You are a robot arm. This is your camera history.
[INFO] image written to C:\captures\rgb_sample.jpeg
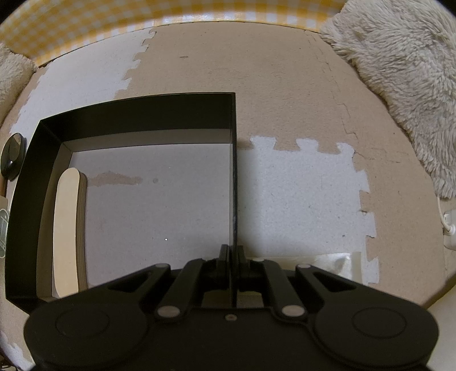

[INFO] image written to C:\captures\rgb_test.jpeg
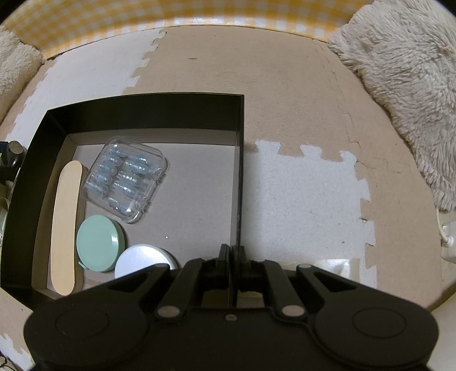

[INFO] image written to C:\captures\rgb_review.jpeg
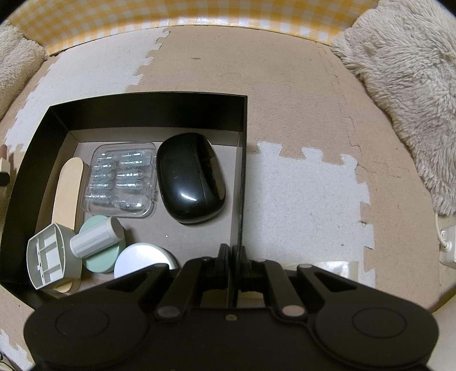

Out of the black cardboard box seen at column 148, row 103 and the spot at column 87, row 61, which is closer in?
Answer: the black cardboard box seen at column 148, row 103
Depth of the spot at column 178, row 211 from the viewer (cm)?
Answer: roughly 15.8 cm
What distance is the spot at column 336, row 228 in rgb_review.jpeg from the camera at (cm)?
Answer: roughly 18.4 cm
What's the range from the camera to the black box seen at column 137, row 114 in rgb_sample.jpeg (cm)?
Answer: roughly 14.9 cm
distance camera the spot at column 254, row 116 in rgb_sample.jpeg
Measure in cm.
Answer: roughly 21.7 cm
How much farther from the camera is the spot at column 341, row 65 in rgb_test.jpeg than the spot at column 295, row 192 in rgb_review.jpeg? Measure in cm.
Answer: 8.4 cm
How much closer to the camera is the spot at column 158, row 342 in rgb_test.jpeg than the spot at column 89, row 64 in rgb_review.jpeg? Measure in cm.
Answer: 22.1 cm
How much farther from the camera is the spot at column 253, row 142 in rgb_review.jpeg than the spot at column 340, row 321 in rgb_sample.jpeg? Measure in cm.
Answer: 16.5 cm
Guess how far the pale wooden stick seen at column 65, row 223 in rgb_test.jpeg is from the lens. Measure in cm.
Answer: roughly 15.5 cm
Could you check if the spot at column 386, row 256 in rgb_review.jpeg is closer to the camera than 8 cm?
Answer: no
